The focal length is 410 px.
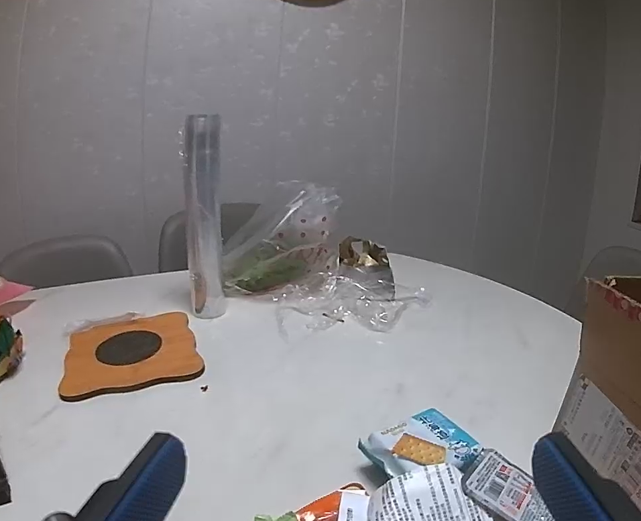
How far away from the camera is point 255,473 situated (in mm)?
313

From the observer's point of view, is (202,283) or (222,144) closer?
(202,283)

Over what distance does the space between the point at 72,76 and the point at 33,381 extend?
0.925 m

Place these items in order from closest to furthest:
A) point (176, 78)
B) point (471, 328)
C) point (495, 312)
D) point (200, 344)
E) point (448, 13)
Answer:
point (200, 344)
point (471, 328)
point (495, 312)
point (176, 78)
point (448, 13)

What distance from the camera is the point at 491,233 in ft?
5.293

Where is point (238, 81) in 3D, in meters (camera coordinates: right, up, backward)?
(-0.249, 0.533, -1.123)

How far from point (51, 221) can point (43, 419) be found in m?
0.890

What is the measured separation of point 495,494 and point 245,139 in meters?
1.143

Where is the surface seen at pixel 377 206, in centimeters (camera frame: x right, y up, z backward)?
(19.2, 18.9, -140.0)

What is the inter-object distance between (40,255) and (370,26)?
1.165 m

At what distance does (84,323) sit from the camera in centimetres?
55.3

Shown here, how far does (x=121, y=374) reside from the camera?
433mm

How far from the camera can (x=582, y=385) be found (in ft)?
0.926

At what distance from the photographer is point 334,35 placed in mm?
1166

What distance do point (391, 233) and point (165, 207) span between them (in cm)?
77.5

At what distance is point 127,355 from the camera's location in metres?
0.475

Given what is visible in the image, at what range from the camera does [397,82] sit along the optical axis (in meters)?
1.284

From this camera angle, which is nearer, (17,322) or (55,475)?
(55,475)

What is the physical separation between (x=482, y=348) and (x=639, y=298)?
0.272 m

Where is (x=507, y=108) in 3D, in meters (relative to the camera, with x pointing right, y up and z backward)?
(0.728, 0.633, -1.458)

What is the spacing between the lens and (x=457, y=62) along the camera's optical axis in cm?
132.8

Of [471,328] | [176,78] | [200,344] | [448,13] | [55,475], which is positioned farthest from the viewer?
[448,13]

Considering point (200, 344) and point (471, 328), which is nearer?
point (200, 344)
